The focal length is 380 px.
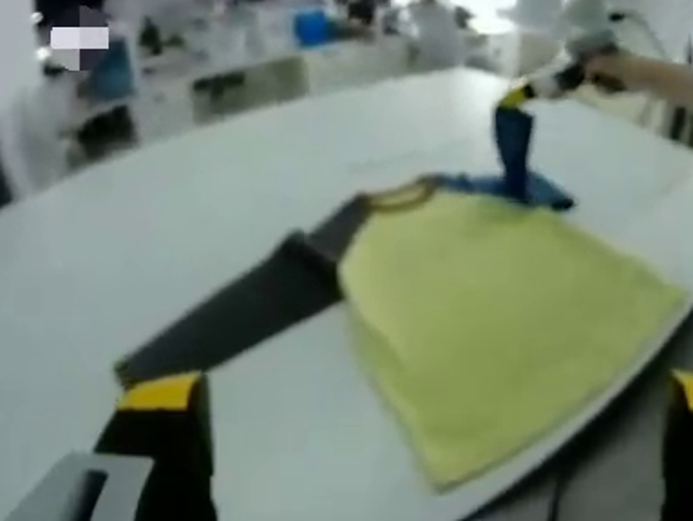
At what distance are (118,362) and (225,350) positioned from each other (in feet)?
0.51

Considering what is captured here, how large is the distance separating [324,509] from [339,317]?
21.6 cm

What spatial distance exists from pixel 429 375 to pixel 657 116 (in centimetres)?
255.6

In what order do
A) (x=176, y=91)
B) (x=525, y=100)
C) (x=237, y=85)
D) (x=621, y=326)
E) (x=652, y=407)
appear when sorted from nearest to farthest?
(x=652, y=407) → (x=621, y=326) → (x=525, y=100) → (x=176, y=91) → (x=237, y=85)

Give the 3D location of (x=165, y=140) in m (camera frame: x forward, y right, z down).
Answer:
(1.058, -0.575, -0.343)

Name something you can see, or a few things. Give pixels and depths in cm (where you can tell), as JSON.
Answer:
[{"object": "blue sleeve", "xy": [514, 167], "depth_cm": 49.7}, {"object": "shirt", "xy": [511, 312], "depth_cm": 38.9}, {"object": "white table", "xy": [58, 321]}]

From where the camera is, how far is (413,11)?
233.8 centimetres

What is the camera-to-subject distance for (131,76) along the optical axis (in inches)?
74.36

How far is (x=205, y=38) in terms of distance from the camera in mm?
2044

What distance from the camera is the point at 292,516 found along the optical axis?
0.26 m

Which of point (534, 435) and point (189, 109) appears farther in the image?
point (189, 109)

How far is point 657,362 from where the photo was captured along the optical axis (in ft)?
0.96

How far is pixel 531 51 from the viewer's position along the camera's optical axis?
10.442 feet

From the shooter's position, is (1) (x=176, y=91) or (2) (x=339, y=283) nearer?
(2) (x=339, y=283)

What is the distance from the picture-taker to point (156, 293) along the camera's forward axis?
0.50 metres

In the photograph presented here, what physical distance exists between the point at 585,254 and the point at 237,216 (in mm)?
541

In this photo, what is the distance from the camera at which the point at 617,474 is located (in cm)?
22.5

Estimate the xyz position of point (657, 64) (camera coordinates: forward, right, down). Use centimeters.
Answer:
(29.2, 34.8, -22.4)
